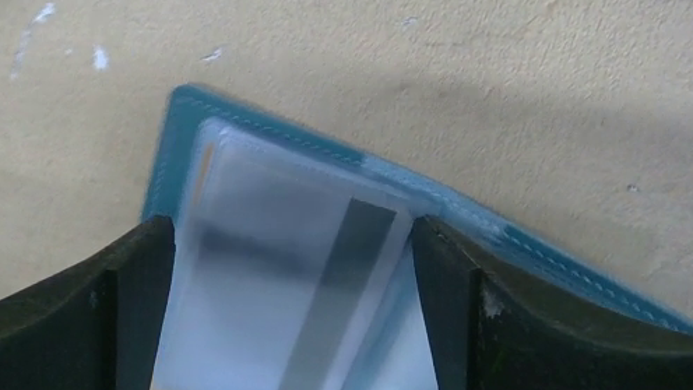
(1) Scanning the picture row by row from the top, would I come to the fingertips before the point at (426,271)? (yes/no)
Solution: yes
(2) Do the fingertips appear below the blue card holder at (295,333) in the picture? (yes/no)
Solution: no
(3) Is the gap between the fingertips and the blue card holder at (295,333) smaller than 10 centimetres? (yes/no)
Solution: yes
